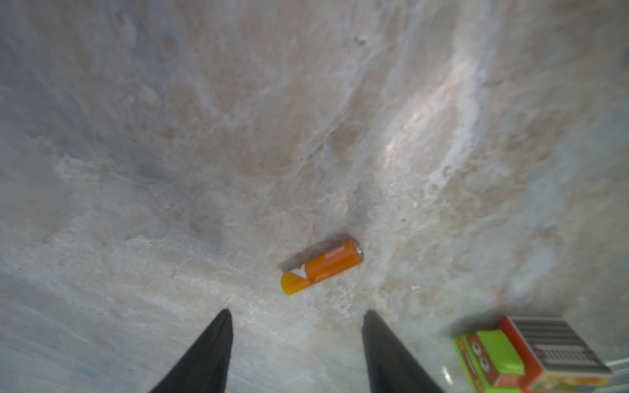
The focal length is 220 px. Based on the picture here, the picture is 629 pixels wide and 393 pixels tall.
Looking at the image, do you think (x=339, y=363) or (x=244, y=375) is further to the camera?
(x=244, y=375)

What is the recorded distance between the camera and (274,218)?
3.77 inches

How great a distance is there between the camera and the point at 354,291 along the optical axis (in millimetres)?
122

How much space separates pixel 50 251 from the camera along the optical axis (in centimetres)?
12.5

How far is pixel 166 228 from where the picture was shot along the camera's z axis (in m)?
0.105

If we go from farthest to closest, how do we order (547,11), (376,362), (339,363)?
1. (339,363)
2. (376,362)
3. (547,11)

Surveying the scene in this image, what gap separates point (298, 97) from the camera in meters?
0.067

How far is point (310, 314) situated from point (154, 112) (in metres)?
0.131

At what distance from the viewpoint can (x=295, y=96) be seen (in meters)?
0.067

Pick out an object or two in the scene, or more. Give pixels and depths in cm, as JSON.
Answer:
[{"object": "toy car", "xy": [493, 354], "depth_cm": 11.6}]

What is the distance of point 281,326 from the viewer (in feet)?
0.500

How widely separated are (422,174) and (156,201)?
0.355 ft

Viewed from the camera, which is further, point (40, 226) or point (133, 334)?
point (133, 334)

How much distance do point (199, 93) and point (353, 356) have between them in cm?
19.3

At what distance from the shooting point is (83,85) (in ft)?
0.231

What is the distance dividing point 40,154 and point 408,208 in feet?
0.484

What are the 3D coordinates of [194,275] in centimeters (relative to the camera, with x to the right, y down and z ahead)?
(-5.9, 4.2, 12.6)

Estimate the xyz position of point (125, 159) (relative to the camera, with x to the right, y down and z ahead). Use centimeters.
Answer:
(-6.7, -1.4, 8.5)
